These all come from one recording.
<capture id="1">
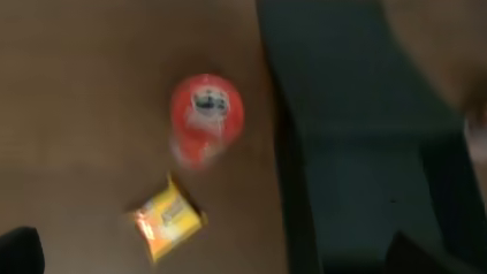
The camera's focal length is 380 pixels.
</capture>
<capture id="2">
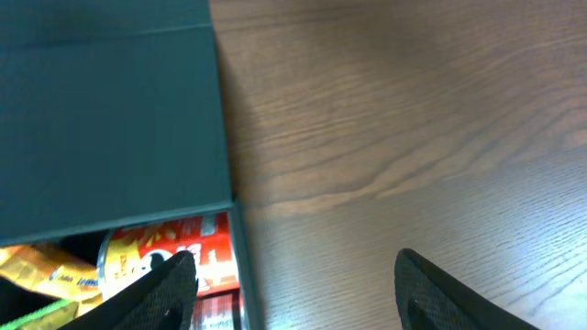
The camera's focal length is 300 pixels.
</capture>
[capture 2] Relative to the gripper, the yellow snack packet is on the left.
